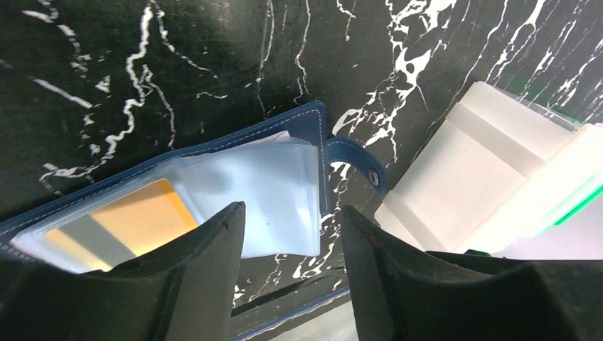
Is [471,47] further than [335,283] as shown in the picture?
No

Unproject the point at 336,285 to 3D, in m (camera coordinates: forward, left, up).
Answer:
(0.406, -0.054, -0.148)

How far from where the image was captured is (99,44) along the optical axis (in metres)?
0.101

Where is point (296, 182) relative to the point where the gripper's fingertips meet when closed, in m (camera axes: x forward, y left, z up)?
(0.014, -0.002, 0.013)

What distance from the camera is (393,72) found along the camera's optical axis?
0.584 feet

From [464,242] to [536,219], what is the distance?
0.406 ft

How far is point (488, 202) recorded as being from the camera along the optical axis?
0.687ft

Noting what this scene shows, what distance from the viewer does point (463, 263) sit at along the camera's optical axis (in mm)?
131

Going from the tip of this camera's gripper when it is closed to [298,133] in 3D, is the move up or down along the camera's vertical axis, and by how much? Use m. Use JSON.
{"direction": "up", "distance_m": 0.039}

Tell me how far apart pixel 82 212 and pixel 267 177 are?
8.4 centimetres

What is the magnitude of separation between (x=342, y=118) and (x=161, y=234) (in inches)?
4.76

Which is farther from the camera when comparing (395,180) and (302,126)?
(395,180)

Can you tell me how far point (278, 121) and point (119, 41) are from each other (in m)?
0.073

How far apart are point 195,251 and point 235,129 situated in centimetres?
7.9

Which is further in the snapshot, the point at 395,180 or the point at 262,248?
the point at 395,180

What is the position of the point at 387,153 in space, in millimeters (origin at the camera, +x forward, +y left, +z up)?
(237, -70, 15)

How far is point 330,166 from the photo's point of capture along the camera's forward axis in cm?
21.1

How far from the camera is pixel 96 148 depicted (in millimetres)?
125

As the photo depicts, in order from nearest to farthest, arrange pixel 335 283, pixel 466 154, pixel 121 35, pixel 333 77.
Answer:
pixel 121 35
pixel 333 77
pixel 466 154
pixel 335 283

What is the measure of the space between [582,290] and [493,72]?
0.806ft

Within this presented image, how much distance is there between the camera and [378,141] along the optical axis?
0.220 meters

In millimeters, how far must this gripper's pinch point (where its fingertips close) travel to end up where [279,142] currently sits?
34

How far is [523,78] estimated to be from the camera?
258 millimetres

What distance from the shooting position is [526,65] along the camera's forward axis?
0.806ft

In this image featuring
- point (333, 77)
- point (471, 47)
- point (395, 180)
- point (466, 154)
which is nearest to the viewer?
point (333, 77)

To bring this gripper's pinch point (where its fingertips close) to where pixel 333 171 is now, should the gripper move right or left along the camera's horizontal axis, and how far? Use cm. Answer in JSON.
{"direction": "right", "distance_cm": 2.9}

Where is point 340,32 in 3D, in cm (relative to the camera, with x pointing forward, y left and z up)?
(14.2, -2.1, 6.6)
